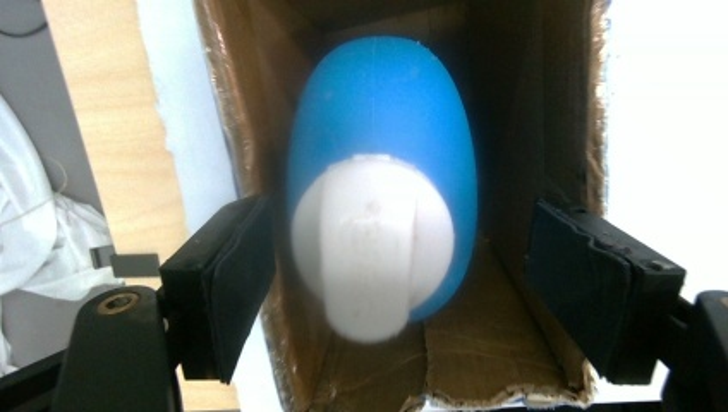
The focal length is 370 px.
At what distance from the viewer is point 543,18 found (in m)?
0.12

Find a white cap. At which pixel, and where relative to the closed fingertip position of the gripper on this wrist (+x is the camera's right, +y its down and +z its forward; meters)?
(370, 246), offset (-0.008, 0.003, -0.017)

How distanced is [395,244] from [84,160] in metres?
1.17

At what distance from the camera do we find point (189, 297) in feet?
0.22

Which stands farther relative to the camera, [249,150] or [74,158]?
[74,158]

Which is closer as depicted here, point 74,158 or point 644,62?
point 644,62

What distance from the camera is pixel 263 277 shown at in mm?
89

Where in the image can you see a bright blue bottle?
(383, 162)

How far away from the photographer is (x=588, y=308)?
0.250ft

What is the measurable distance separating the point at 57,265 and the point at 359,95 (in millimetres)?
1269

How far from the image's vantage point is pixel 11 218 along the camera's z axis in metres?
0.97

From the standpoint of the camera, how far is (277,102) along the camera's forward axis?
0.443ft

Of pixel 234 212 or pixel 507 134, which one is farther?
pixel 507 134

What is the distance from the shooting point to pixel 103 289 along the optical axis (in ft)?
3.43

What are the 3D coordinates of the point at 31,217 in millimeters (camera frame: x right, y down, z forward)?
(-874, 28, 971)

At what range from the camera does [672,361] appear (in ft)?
0.21

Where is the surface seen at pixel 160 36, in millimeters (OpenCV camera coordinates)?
(-147, -122, 267)

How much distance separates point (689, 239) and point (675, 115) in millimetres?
86

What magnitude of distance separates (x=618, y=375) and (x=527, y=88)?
104 millimetres
